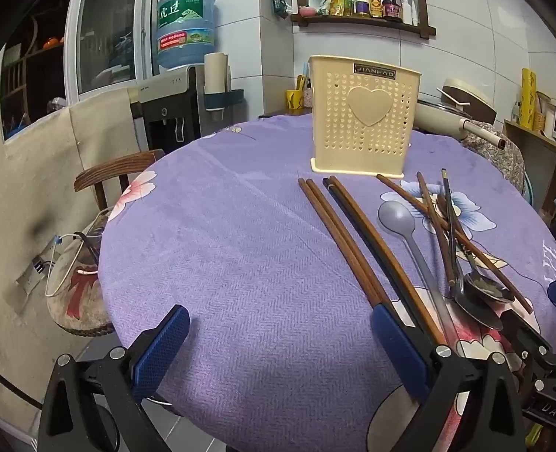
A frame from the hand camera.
[INFO] greater camera distance (pixel <377, 356>, pixel <254, 55>): Pixel <254, 55>
[INFO] pixel <353, 285> depth value: 14 centimeters
[INFO] how much farther pixel <173, 109> is than pixel <294, 121>: 19 centimeters
[INFO] est. distance pixel <353, 285> to pixel <217, 143>: 41 centimeters
